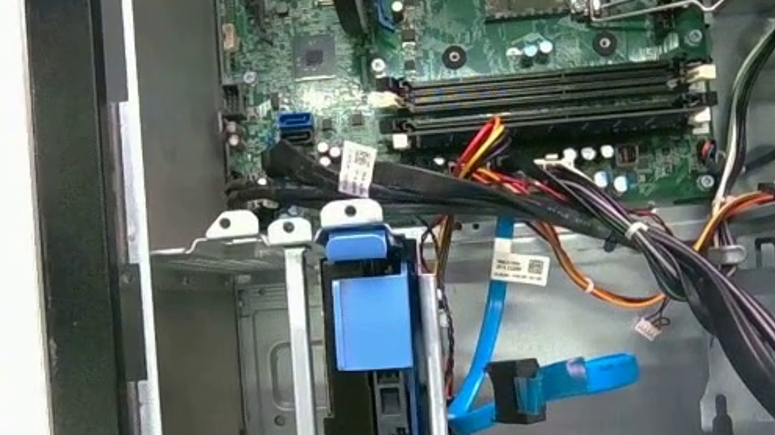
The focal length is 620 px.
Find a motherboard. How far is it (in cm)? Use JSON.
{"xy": [382, 28], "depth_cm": 31.3}
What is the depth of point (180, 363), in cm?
24.0
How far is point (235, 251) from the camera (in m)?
0.201
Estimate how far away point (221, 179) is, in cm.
30.4
